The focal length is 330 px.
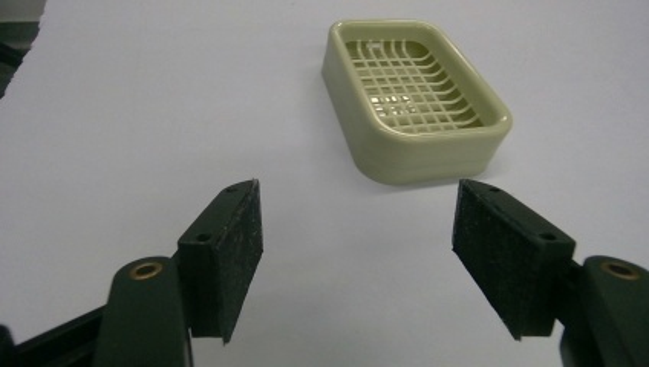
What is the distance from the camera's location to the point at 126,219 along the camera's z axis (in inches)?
6.14

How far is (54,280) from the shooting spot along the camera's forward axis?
0.444 feet

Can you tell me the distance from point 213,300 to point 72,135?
0.568ft

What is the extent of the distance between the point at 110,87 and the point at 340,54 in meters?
0.148

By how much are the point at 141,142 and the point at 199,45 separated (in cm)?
10.7

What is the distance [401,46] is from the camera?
0.245 m

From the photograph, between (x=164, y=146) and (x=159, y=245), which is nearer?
(x=159, y=245)

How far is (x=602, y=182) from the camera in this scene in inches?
8.14

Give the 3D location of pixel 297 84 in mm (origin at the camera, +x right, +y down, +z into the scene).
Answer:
(-19, -70, 236)

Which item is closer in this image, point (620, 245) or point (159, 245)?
point (159, 245)

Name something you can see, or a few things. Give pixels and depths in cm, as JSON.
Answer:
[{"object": "empty dish", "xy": [417, 98], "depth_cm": 21.6}]

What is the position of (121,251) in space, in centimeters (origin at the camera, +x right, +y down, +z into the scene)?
(-9.0, 3.0, 14.6)

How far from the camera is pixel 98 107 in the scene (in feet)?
0.654

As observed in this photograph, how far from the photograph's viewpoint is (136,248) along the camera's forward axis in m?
0.148

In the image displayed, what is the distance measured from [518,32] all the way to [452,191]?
0.238 meters

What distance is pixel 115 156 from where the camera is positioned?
178 mm

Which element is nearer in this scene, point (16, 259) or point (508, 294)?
point (508, 294)

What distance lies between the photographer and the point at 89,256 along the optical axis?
5.63 inches
